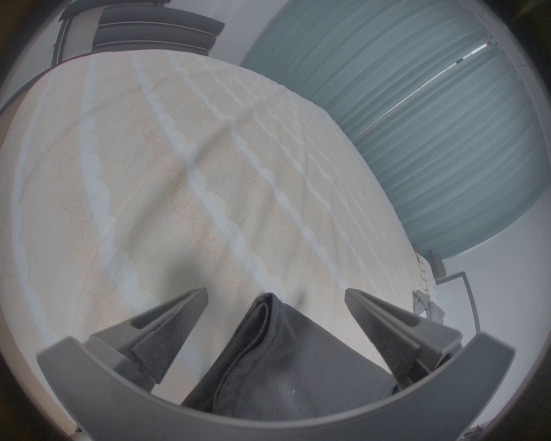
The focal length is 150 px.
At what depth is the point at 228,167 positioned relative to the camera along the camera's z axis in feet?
0.447

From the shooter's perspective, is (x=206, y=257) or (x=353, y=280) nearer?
(x=206, y=257)

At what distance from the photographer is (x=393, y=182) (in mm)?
1128

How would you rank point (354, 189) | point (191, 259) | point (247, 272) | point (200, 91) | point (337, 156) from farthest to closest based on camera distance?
1. point (337, 156)
2. point (354, 189)
3. point (200, 91)
4. point (247, 272)
5. point (191, 259)

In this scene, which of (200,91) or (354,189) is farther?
(354,189)

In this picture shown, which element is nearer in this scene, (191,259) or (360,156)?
(191,259)

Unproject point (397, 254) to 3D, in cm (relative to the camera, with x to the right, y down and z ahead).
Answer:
(46.2, 12.9, 45.5)

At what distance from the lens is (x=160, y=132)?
0.101m

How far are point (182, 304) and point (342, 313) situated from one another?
171 millimetres

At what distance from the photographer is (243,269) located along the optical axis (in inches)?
4.24

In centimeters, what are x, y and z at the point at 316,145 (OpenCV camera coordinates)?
(10.4, -18.4, 33.6)

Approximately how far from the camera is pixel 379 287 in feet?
0.805

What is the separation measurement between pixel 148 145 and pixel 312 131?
0.405 metres

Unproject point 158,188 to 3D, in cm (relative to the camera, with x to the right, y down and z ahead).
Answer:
(-8.1, -2.2, 8.6)

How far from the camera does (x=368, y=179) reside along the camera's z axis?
642 millimetres

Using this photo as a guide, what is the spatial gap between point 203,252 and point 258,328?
0.063m

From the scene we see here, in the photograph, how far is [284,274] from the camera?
0.128m

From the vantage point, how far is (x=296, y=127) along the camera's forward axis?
1.026 ft

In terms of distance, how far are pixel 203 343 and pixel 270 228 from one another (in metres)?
0.105

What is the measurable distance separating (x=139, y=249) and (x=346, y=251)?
0.782ft

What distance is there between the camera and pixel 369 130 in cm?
104.8

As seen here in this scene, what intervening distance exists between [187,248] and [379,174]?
5.140 feet

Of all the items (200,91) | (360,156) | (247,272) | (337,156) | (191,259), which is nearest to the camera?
(191,259)
